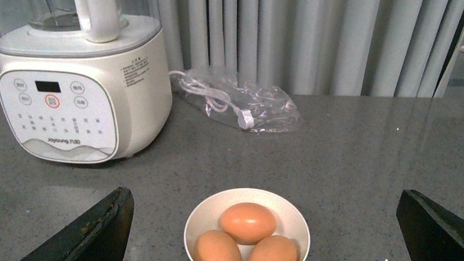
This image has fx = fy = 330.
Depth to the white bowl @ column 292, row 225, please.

330 millimeters.

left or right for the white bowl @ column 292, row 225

The answer is right.

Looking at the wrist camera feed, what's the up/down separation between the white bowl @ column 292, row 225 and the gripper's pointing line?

Approximately 184 millimeters down.

